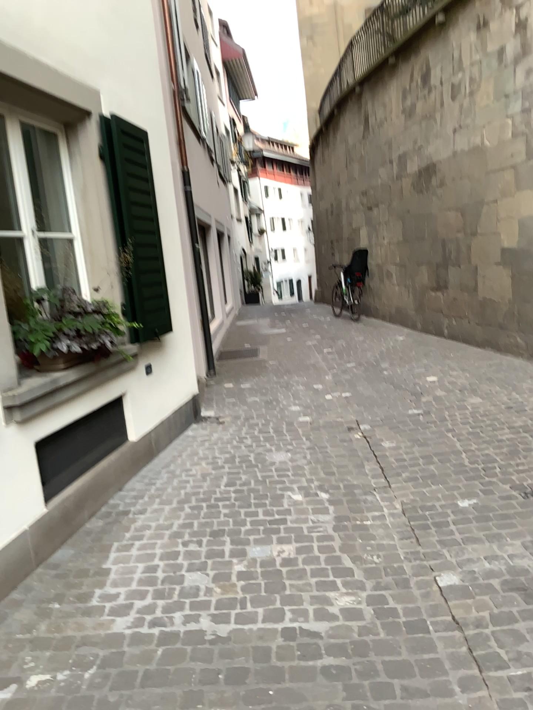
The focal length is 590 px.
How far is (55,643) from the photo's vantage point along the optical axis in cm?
233

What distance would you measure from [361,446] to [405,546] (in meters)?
1.48

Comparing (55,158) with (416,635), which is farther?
(55,158)

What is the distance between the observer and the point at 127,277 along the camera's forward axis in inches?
160

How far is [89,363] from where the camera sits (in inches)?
132

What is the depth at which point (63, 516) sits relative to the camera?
323cm

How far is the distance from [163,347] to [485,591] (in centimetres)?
307

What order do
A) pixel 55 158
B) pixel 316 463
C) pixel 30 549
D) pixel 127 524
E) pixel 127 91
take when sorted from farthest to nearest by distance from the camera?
pixel 127 91 → pixel 316 463 → pixel 55 158 → pixel 127 524 → pixel 30 549

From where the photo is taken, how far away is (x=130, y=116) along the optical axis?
4371 millimetres

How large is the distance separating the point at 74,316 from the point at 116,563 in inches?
52.2

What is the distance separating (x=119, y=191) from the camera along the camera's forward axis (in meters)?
4.03

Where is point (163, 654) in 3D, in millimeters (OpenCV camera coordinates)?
(-391, 1137, 2232)

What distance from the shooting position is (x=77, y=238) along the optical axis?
3441 mm

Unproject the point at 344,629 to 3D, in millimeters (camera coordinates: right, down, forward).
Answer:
(302, 1091, 2334)

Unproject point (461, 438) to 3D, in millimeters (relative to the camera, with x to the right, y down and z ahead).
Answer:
(1408, 622, 4316)

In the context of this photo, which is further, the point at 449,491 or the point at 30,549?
the point at 449,491

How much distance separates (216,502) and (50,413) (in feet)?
3.61

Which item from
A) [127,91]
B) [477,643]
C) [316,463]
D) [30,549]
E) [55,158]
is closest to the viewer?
[477,643]

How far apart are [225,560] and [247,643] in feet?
2.03

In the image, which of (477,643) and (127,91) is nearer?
(477,643)

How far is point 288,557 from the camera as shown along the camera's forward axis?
288 cm

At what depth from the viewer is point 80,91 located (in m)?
3.61

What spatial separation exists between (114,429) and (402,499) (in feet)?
6.23
